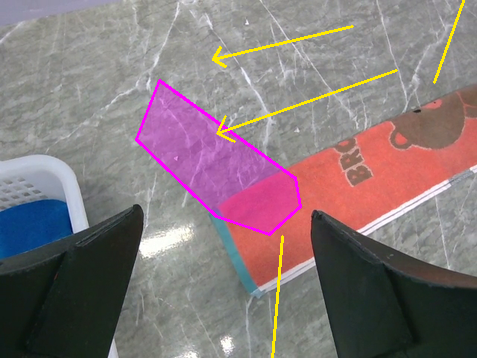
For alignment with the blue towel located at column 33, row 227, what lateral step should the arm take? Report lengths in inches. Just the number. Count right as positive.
-7.9
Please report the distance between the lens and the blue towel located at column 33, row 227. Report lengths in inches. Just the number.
11.5
